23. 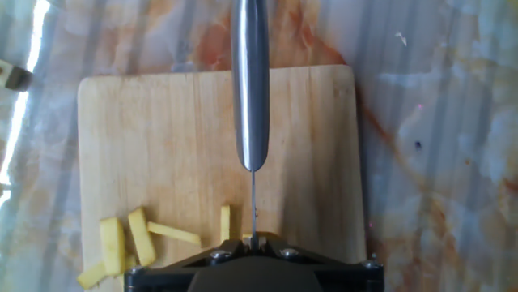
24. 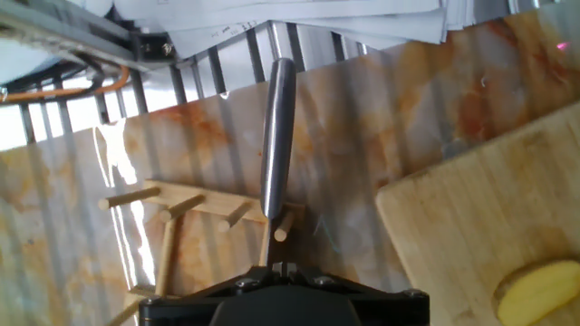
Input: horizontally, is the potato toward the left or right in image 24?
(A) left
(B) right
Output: (B) right
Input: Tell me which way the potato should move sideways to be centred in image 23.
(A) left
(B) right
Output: (B) right
